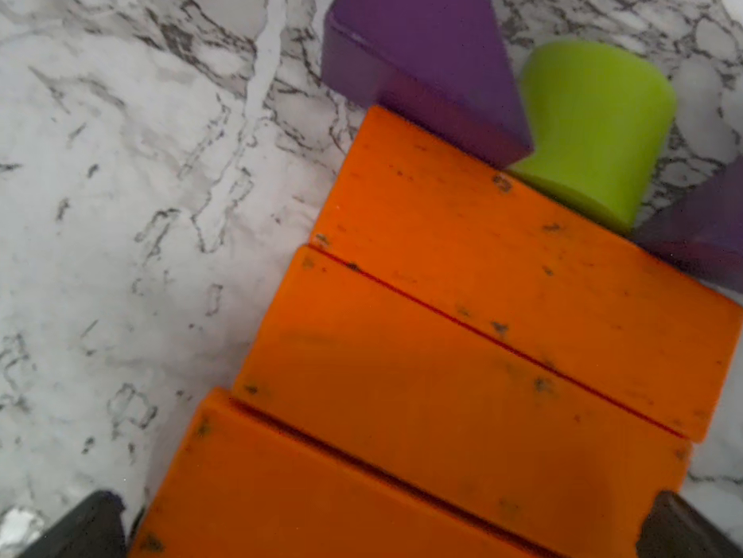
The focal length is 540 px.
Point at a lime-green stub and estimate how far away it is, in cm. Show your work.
Position in the image: (594, 127)
Edge pixels: (558, 199), (616, 47)
Size in the image = sqrt((616 - 558)**2 + (199 - 47)**2) = 163 px
Real size ~ 3.2 cm
Depth = focal length * real size / size in the image = 540 * 3.2 / 163 = 10.6 cm
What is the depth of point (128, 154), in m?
0.111
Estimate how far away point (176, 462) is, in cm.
9.4
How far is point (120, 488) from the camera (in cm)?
10.5
